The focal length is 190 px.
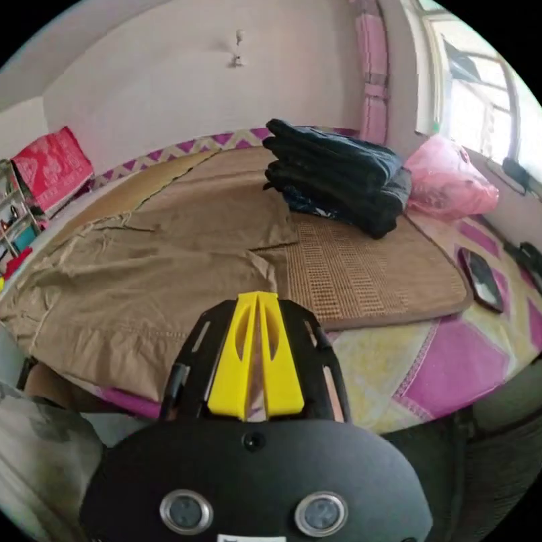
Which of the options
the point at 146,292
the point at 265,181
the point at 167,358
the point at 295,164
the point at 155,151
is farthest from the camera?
the point at 155,151

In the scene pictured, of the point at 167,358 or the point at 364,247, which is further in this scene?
the point at 364,247

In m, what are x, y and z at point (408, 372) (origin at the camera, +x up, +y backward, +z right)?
(-0.181, -0.281, 0.268)

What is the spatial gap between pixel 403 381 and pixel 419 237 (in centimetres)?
53.1

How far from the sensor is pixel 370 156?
51.7 cm

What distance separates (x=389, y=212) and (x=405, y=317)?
0.320 m

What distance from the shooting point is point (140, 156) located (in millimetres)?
2271

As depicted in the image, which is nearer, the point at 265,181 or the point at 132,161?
the point at 265,181

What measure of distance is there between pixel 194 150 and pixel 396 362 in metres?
3.002

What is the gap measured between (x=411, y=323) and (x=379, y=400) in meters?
0.196

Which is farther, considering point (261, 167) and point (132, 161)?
point (132, 161)

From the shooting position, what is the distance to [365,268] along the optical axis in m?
0.467

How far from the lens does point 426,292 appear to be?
400mm

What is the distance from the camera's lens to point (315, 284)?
0.436m

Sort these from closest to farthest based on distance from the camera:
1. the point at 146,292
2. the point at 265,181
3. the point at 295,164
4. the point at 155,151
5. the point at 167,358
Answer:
1. the point at 167,358
2. the point at 146,292
3. the point at 295,164
4. the point at 265,181
5. the point at 155,151

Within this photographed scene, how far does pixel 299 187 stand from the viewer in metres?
0.690

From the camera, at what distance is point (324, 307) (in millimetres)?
389

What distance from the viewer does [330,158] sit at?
1.942 ft

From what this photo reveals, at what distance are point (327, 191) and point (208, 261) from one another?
1.509ft

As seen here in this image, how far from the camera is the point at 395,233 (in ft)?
1.935

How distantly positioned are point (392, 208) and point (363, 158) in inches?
7.17

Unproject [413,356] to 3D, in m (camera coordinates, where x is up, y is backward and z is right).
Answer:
(-0.161, -0.302, 0.293)

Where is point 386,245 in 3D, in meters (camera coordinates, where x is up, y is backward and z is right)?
(0.088, -0.539, 0.357)
